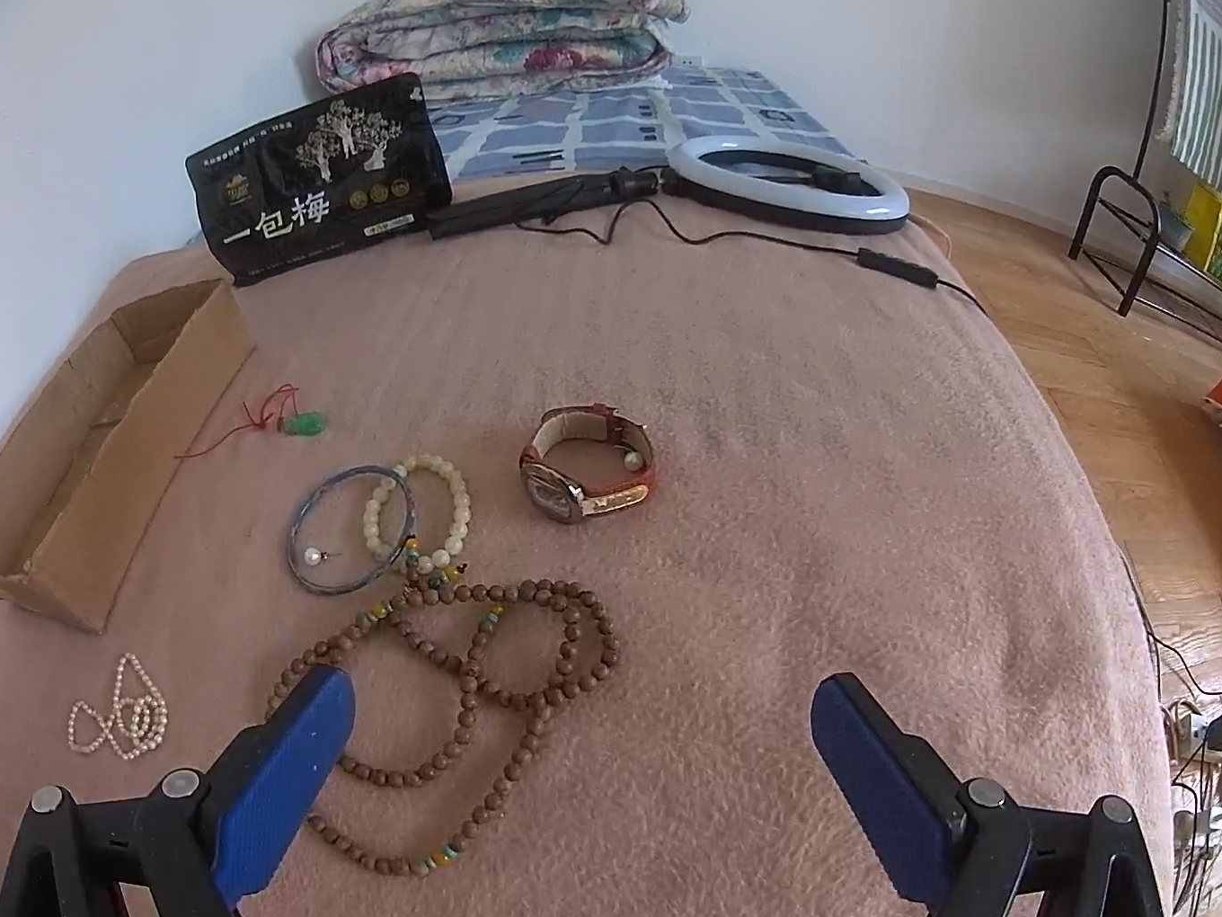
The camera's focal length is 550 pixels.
**Question:** Scanned at equal distance, which of the watch or the black snack bag seen at (340, 173) would fill more pixels of a time-of-flight sensor's image?
**Answer:** the black snack bag

**Question:** For someone standing behind the camera and looking the same way, is the black snack bag seen at (340, 173) to their right or left?
**Answer:** left

**Question:** Suppose the black snack bag seen at (340, 173) gets the label 'smaller item' and the watch gets 'larger item'. Is that labeling mistaken?
**Answer:** yes

